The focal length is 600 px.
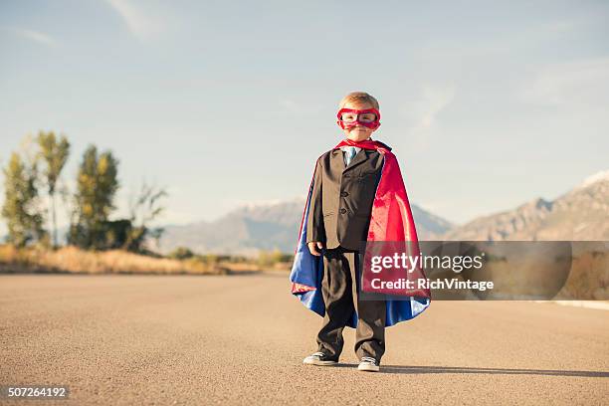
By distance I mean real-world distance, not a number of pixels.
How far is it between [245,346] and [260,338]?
24.5 inches

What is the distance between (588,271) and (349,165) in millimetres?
9463

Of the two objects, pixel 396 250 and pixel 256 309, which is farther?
pixel 256 309

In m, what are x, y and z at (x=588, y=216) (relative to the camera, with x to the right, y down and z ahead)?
(7.91, 0.37, 16.81)

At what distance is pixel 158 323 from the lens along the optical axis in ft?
21.2

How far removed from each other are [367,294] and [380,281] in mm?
135

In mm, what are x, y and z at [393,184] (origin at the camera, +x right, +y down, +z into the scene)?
(674, -139, 4570)

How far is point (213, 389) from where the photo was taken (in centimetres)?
317

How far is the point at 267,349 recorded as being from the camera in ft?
15.9

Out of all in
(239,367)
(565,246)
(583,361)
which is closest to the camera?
(239,367)

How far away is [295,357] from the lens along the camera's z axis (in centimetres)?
450

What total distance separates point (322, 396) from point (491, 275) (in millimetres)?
11345

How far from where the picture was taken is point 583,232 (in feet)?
58.3

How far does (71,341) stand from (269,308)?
495 centimetres

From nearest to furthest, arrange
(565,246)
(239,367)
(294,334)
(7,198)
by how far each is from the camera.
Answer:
1. (239,367)
2. (294,334)
3. (565,246)
4. (7,198)

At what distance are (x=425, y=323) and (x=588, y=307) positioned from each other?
5.05 m

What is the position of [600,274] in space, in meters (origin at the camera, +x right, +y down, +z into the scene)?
(5.87, 1.41, 11.96)

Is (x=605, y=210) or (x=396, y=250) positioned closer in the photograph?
(x=396, y=250)

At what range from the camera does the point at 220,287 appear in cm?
1691

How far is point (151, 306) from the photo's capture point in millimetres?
8734

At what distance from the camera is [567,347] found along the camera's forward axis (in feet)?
18.0

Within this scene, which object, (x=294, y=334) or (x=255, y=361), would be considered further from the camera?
(x=294, y=334)

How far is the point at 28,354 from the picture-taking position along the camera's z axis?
3980 mm
